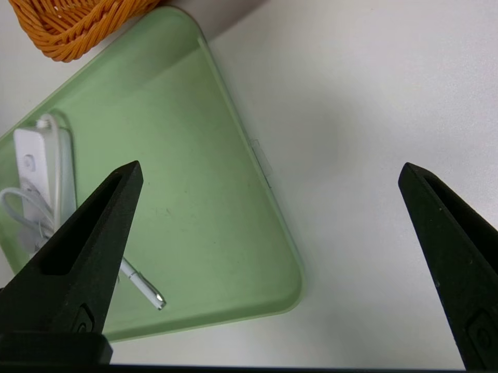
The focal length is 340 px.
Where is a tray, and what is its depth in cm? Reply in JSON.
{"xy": [144, 106], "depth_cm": 30.3}
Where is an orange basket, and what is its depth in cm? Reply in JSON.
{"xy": [65, 25], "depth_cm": 22.6}
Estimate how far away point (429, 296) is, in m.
0.241
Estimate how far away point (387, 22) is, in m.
0.214
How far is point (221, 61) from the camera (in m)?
0.266
